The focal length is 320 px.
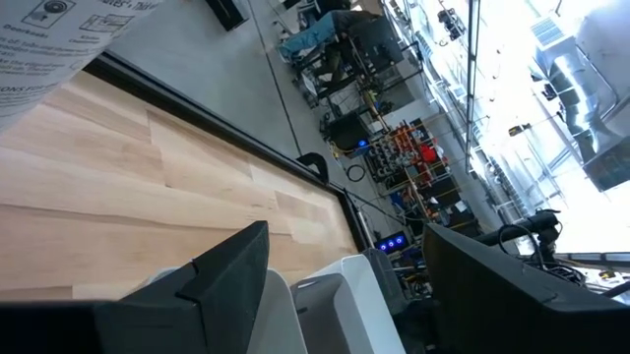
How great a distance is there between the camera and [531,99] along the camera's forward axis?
11.055ft

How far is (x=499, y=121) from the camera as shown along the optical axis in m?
3.766

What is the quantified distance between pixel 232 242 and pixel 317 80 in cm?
377.5

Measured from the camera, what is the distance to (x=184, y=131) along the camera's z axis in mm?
355

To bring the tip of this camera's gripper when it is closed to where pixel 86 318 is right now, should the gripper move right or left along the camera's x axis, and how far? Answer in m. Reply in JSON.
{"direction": "left", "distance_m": 0.036}

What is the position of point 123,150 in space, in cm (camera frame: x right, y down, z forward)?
(-16.4, -2.5, 26.8)

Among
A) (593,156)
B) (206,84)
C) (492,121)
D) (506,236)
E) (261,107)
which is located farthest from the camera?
(492,121)

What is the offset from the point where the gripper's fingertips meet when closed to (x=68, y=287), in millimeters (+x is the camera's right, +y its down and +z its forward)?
(-160, 45, 79)

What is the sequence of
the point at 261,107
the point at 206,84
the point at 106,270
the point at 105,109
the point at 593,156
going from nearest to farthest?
1. the point at 106,270
2. the point at 105,109
3. the point at 206,84
4. the point at 261,107
5. the point at 593,156

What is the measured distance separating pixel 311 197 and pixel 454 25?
3.847 m

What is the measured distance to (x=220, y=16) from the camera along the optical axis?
2.860 m

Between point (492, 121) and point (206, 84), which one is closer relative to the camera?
point (206, 84)

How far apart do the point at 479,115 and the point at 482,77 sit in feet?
1.455

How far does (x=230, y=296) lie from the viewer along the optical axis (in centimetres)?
7.3

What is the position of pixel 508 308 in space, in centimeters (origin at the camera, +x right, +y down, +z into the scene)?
(4.0, 2.7, 6.6)

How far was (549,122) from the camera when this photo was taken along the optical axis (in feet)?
10.832

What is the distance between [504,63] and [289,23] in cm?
261.0

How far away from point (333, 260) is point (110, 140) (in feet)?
1.419

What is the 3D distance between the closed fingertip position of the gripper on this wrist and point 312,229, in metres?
0.467

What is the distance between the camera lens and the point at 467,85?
3.778 metres

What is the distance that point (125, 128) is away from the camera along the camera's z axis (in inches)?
10.99

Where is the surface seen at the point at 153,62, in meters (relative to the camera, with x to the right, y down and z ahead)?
(-0.872, -0.625, 1.676)

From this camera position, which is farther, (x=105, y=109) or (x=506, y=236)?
(x=506, y=236)

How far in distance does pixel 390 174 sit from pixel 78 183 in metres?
3.880

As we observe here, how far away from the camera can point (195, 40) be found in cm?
218.7

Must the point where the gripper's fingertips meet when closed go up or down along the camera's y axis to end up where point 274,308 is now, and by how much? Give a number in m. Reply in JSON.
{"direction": "down", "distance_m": 0.082}

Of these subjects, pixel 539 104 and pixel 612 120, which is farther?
pixel 539 104
